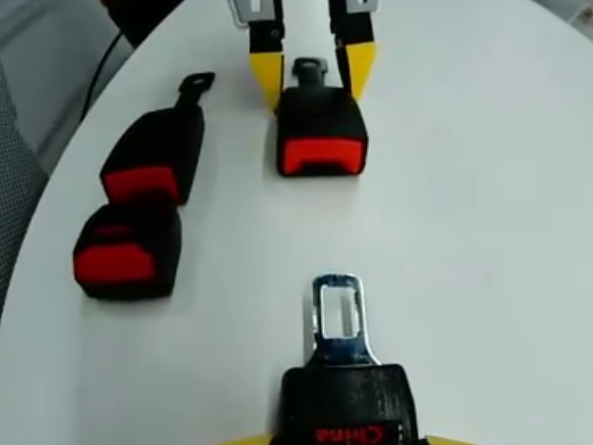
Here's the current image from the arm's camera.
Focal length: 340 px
Of the pair the spot at <496, 272> and the spot at <88, 139>, the one farther out is the spot at <88, 139>.
Going straight from the spot at <137, 423> to the spot at <509, 164> covers 0.300 meters.
The image puts the spot at <519, 208> at a depth of 0.201 meters.
The depth of the spot at <137, 423> is 0.122 meters.
The camera sees the spot at <509, 164> at a depth of 0.229 meters.
The actual distance between the spot at <339, 48> and the spot at <496, 272> is close to 0.182 meters.
The vector from the spot at <139, 126> to the spot at <519, 208> has a length of 0.260 meters.
